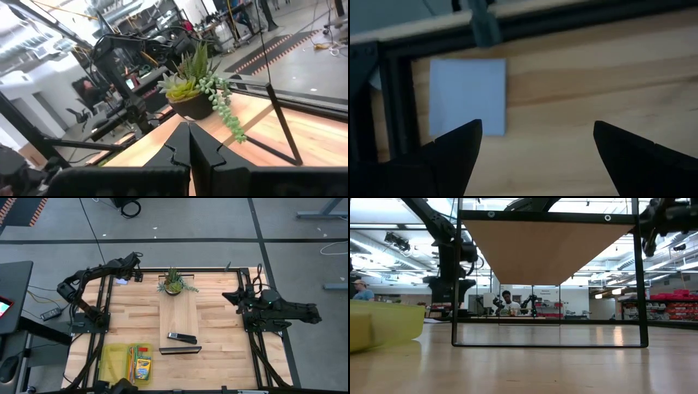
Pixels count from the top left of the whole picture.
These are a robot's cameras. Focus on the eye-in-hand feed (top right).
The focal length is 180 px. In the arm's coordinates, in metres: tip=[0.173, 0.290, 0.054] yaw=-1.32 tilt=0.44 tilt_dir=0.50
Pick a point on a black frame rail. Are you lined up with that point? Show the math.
Black frame rail: pixel (391, 93)
Where the gripper would land: (543, 125)
Error right in the picture ≈ -0.147 m
Error up in the picture ≈ 0.031 m
Picture right, in the arm's axes = (cos(yaw), sin(yaw)) = (cos(-1.32), sin(-1.32)) = (0.248, -0.969)
Picture up, in the arm's axes = (-sin(yaw), cos(yaw)) = (0.969, 0.248)
Move = error right × picture right + error up × picture up = -0.147 × (0.248, -0.969) + 0.031 × (0.969, 0.248) = (-0.006, 0.150) m
Goal = tip + move = (0.173, 0.290) + (-0.006, 0.150) = (0.167, 0.440) m
Distance to move = √((-0.006)² + 0.150²) = 0.150 m
Lined up (within 0.02 m)? 0.150 ≥ 0.02, so no
